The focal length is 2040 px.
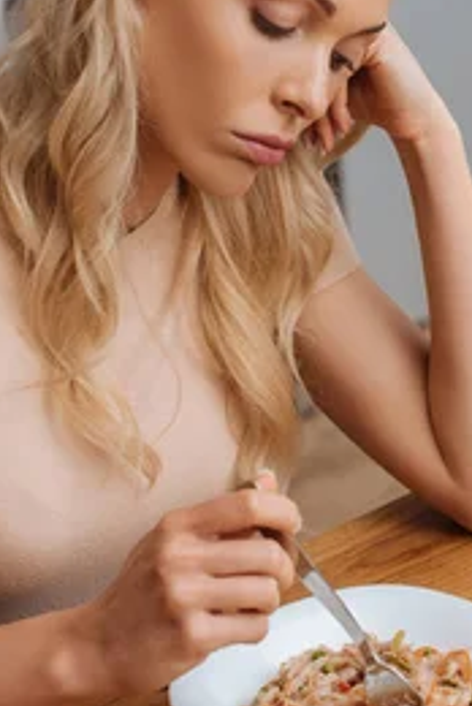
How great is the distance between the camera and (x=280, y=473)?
163 centimetres

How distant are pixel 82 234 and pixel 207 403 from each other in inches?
6.9

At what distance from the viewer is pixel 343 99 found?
1644 mm

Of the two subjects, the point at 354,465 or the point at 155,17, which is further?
the point at 354,465

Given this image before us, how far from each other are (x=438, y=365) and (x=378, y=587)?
28 centimetres

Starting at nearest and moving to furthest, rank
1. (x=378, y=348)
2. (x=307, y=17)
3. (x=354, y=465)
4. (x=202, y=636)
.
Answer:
(x=202, y=636), (x=307, y=17), (x=378, y=348), (x=354, y=465)

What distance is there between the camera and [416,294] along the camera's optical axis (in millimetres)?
3906

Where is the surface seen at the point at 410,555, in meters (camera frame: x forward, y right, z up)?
(1.51, 0.13, -0.15)

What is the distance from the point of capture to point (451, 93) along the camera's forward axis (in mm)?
3815

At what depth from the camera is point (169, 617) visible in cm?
118

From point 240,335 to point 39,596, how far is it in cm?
24

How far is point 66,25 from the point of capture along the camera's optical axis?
4.72 ft

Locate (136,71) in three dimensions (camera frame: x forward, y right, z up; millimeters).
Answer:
(1435, -70, 198)

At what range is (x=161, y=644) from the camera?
3.91 ft

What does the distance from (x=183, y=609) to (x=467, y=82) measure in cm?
278

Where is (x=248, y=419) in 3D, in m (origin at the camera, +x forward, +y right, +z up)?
(1.58, 0.01, -0.05)

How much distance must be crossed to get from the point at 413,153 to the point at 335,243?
10 cm

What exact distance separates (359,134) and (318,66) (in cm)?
30

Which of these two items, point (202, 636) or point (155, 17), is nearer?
point (202, 636)

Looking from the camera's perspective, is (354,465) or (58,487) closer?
(58,487)

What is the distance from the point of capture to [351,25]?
1.41 meters

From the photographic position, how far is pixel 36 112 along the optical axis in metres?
1.47

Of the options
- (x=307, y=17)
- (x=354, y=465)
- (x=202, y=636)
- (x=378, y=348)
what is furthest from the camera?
(x=354, y=465)
